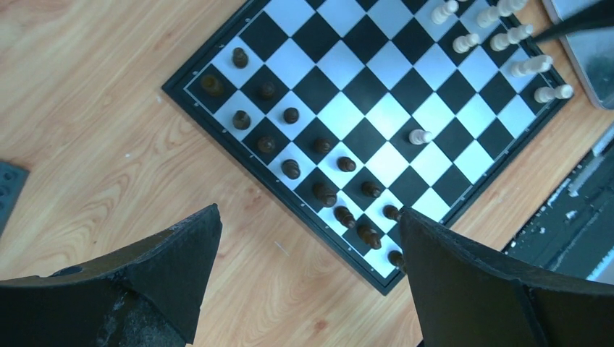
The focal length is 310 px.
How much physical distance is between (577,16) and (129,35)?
1.175 feet

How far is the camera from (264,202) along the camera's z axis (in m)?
0.337

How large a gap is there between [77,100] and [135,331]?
30.9 cm

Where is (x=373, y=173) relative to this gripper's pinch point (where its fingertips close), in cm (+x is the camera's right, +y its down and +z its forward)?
(6.6, -2.0, 18.0)

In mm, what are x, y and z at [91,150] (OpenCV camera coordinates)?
(-218, -26, 306)

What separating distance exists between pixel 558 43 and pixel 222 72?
0.389 metres

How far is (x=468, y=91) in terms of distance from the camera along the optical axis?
0.335 m

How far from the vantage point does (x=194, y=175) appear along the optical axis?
12.72 inches

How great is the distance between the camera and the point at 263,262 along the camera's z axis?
13.54 inches

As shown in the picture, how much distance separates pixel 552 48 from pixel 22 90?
567 millimetres

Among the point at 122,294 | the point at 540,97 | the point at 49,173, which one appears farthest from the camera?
the point at 540,97

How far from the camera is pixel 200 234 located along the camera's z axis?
121 mm

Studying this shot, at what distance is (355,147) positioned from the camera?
1.060 feet

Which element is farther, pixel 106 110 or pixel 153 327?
pixel 106 110

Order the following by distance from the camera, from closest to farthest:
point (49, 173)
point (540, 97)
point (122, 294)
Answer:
point (122, 294) → point (49, 173) → point (540, 97)

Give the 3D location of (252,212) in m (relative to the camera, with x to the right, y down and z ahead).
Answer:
(-0.065, 0.038, 0.336)

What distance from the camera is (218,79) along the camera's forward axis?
297mm

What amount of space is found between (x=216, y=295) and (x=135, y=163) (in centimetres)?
16.3

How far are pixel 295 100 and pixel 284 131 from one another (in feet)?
0.106

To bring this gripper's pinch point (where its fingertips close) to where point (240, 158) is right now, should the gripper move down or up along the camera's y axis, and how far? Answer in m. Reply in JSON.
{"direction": "up", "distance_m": 0.035}

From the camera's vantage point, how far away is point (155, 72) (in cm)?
30.7

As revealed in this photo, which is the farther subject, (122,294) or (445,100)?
(445,100)

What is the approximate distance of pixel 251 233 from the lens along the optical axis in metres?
0.338

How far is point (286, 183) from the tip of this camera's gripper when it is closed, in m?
0.170

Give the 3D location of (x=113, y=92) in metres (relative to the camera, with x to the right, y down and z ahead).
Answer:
(-0.195, -0.083, 0.303)

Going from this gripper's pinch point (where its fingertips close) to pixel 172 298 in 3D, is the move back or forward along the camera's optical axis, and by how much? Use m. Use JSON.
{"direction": "back", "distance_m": 0.052}

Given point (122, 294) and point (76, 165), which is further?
point (76, 165)
